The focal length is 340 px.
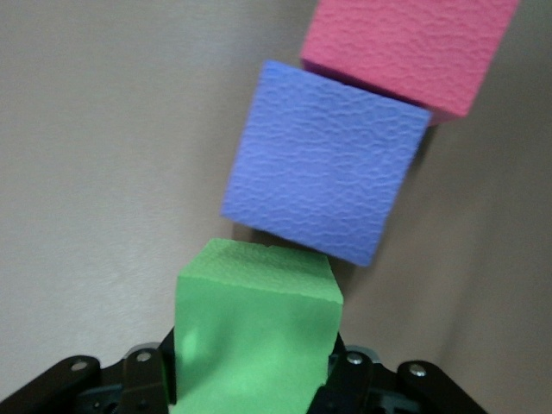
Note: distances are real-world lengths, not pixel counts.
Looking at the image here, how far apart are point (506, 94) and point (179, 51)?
0.563 ft

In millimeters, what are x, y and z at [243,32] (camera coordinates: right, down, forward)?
(-18, -89, 166)

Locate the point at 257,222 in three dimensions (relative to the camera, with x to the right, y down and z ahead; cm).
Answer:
(-0.8, 0.4, 12.3)

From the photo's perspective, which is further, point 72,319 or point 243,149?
point 72,319

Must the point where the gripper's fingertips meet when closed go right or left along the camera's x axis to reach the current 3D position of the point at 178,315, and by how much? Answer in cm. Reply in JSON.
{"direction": "left", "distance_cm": 2.5}

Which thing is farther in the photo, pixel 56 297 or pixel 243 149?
pixel 56 297

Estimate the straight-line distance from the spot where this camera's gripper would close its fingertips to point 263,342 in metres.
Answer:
0.05

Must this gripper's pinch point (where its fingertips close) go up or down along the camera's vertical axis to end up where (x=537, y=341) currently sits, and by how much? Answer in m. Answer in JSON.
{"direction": "down", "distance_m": 0.021}

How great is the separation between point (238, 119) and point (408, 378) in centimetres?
13.8

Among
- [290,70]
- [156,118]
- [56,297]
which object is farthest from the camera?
[56,297]

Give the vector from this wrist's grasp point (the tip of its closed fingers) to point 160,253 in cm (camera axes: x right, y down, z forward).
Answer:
(-5.7, -3.8, 2.7)

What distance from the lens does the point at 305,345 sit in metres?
0.12

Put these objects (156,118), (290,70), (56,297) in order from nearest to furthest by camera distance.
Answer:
(290,70), (156,118), (56,297)

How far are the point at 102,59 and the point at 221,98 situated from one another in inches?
2.45

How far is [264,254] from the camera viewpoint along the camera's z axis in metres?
0.15

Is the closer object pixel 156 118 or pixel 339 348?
pixel 339 348

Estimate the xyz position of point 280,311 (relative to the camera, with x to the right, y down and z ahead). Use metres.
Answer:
(0.001, 0.035, 0.115)

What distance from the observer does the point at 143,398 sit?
86 mm

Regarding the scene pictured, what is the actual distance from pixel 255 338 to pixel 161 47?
0.477 feet

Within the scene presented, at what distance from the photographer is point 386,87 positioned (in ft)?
0.37

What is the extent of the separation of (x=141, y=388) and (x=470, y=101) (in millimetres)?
135

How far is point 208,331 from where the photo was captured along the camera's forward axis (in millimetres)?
116

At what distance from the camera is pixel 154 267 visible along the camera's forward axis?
0.19 meters

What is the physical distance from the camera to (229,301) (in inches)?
4.49

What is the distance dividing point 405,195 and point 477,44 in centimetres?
9.0

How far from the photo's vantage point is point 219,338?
11.7 centimetres

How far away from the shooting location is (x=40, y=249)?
0.19 metres
